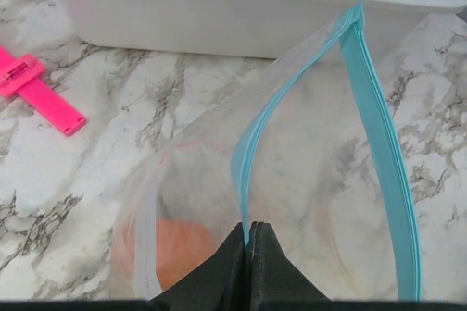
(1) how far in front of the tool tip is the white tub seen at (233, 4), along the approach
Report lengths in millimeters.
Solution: Still 278 millimeters.
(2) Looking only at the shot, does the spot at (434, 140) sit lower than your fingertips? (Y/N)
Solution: N.
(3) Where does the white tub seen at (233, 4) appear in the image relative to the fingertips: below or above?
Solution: The white tub seen at (233, 4) appears above the fingertips in the image.
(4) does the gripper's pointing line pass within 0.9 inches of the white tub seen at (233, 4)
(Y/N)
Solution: N.
